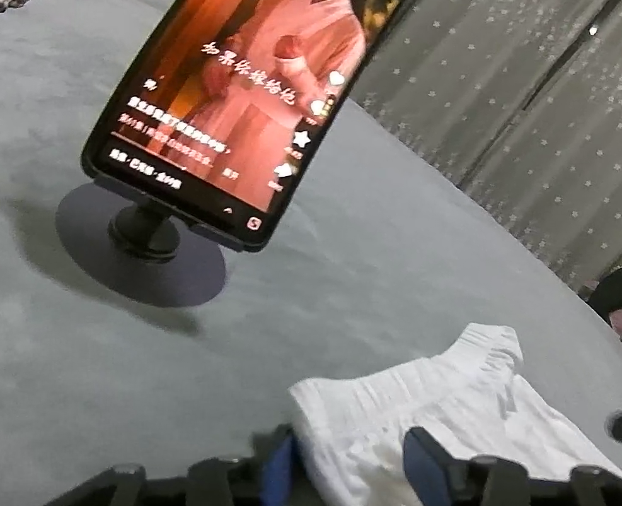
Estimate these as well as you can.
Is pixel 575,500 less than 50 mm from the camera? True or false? false
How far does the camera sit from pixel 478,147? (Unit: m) Roughly 2.351 m from the viewpoint.
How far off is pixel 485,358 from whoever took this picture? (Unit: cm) Looks like 28.3 cm.
